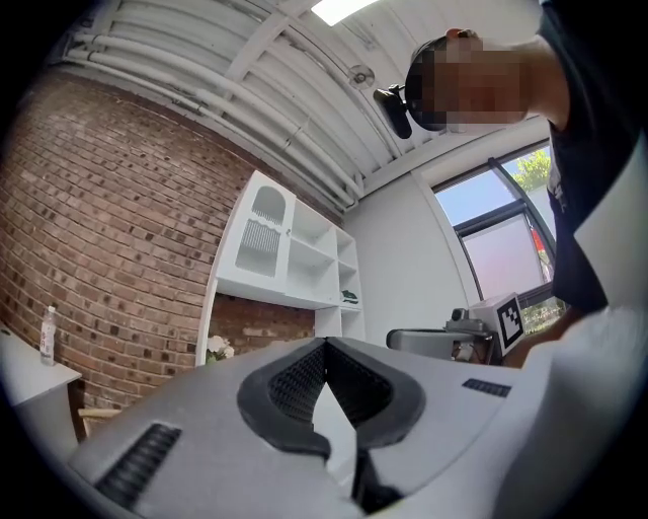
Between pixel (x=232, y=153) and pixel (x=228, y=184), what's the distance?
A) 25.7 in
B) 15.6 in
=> B
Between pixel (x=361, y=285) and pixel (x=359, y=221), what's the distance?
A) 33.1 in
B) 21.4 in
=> A
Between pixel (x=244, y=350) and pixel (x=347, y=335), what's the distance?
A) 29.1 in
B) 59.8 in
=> A
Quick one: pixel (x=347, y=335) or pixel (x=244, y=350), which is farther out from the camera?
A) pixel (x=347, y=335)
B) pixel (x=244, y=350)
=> A
